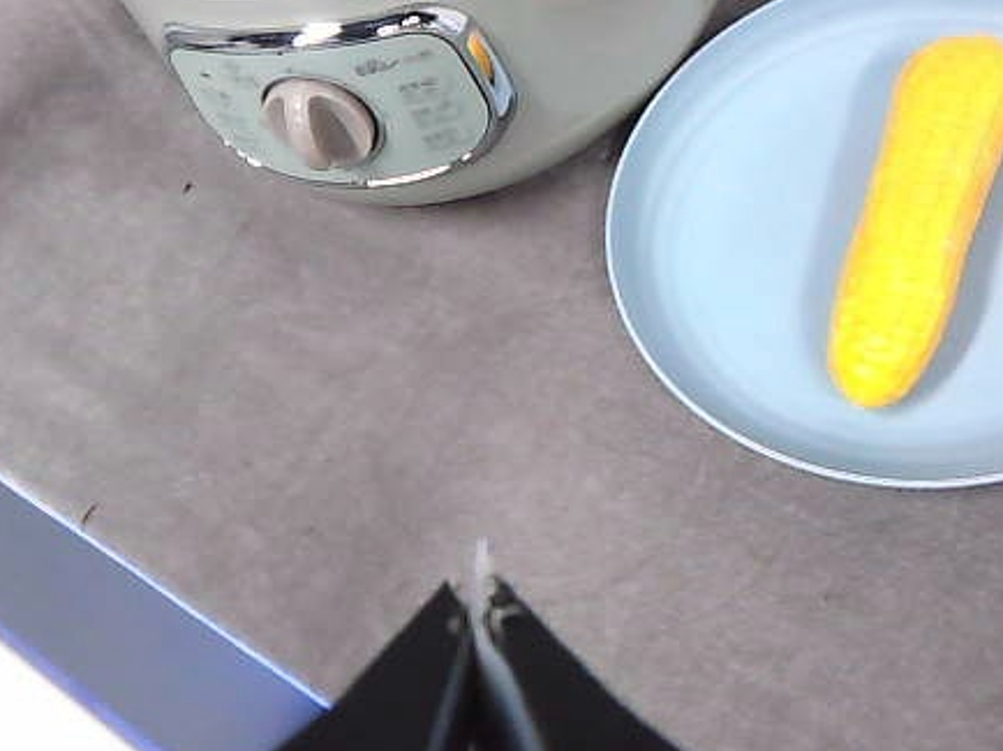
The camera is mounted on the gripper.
Input: is the yellow corn over 8 cm wide
(A) No
(B) Yes
Output: A
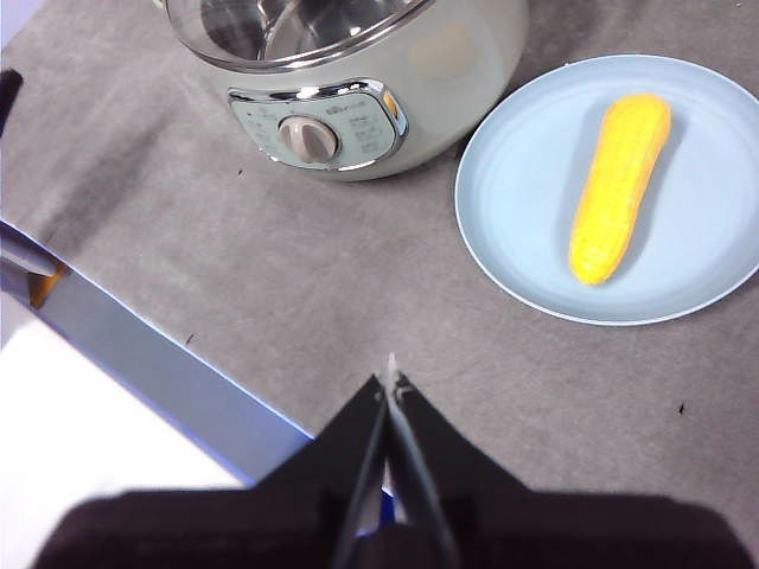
Input: is the yellow-orange corn over 7 cm wide
(A) No
(B) Yes
Output: A
